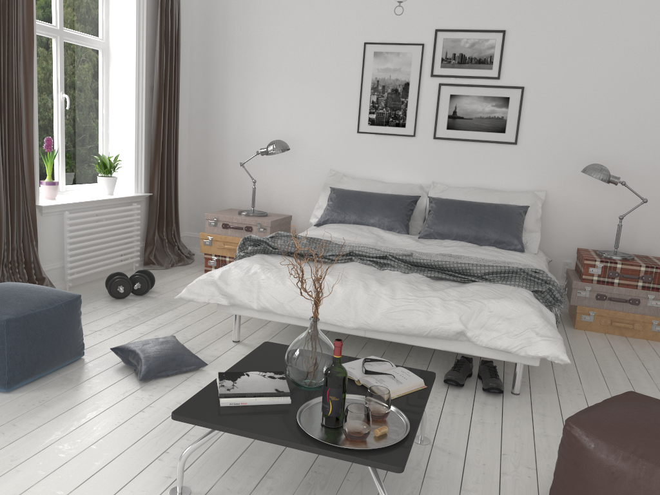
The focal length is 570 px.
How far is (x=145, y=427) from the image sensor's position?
2472 millimetres

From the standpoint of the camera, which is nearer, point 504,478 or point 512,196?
point 504,478

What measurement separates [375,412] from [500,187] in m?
3.52

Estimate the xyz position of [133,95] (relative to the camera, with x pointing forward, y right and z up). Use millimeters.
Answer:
(5062, -1744, 1344)

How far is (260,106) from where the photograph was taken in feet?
18.4

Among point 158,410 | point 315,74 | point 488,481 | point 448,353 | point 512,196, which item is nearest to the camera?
point 488,481

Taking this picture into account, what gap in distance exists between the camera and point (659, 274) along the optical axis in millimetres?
4135

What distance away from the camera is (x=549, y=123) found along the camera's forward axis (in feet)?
15.9

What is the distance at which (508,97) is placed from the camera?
4.91 metres

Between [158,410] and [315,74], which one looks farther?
[315,74]

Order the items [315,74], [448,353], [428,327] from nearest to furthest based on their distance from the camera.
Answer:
1. [428,327]
2. [448,353]
3. [315,74]

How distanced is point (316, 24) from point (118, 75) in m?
1.85

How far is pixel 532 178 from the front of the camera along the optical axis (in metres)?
4.96

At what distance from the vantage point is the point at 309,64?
17.7 feet

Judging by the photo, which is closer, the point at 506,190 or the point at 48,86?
the point at 48,86

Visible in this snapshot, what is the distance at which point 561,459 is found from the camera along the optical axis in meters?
2.04

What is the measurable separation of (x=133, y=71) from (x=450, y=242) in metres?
3.11

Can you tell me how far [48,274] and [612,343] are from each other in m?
4.16

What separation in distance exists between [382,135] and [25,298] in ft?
11.2

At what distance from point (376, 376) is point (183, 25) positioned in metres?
4.51

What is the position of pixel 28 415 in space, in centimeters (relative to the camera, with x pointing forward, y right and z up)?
(250, -132, -73)

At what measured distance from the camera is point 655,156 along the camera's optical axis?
4.65 meters

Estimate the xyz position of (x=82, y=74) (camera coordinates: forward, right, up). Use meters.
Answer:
(4.85, -2.10, 1.47)
